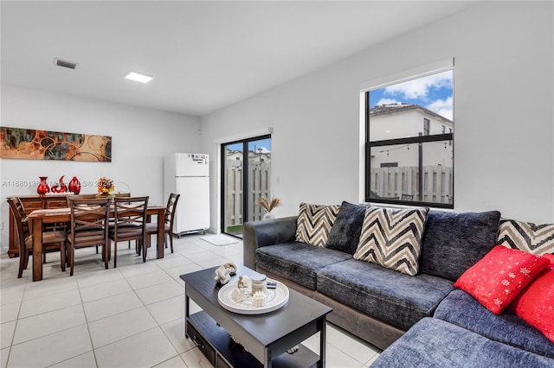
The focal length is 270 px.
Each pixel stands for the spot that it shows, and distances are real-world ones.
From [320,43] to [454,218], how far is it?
82.8 inches

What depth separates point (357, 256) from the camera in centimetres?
238

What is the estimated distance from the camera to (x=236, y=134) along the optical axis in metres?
4.90

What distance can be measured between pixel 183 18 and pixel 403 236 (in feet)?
8.75

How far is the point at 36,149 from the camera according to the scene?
425cm

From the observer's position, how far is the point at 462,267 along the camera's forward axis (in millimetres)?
1905

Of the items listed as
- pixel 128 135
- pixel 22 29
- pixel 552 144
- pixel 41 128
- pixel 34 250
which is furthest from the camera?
pixel 128 135

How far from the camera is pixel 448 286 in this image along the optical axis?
1823mm

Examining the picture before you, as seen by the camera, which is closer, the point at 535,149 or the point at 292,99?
the point at 535,149

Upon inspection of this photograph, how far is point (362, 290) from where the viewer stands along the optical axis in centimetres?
185

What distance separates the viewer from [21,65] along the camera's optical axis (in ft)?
10.9

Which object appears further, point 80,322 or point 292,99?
point 292,99

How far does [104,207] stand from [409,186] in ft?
11.7

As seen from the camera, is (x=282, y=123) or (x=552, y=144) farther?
(x=282, y=123)

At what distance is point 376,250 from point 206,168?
403cm

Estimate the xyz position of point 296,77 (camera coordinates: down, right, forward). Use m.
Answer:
(-1.48, 0.27, 3.72)

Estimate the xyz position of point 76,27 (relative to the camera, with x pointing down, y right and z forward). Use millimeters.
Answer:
(-1464, -1867, 2514)

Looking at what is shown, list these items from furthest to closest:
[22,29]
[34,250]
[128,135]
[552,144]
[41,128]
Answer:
[128,135]
[41,128]
[34,250]
[22,29]
[552,144]

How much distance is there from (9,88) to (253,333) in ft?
17.2

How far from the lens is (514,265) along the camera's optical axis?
4.94 feet

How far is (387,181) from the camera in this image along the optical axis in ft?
9.75

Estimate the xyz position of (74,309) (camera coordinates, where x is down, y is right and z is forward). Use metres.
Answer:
(1.11, -1.78, 2.38)

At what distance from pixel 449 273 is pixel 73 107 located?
18.8 feet
